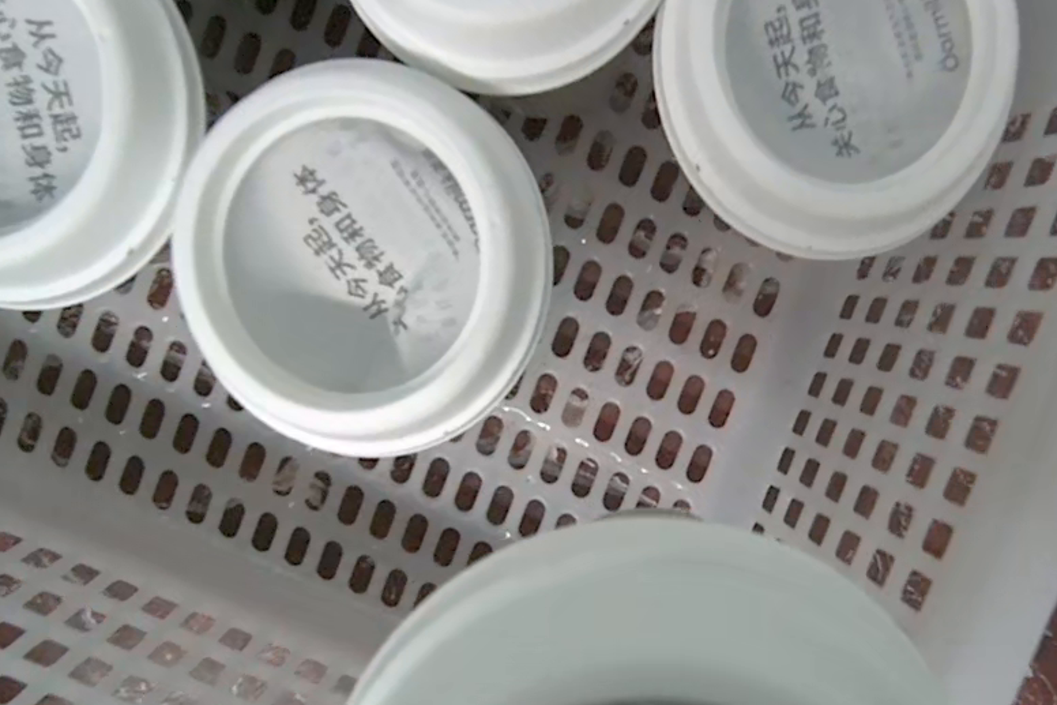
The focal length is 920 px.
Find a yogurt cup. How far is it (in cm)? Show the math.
Position in the image: (358, 222)
Opposite edges: (172, 258), (548, 258)
Span in pixels = 548 - 172 = 376 px
Physical span: about 6.9 cm
Depth = focal length * physical span / span in pixels = 920 * 6.9 / 376 = 16.9 cm
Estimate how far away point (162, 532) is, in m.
0.254
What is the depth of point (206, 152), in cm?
16.7
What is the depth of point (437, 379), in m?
0.174
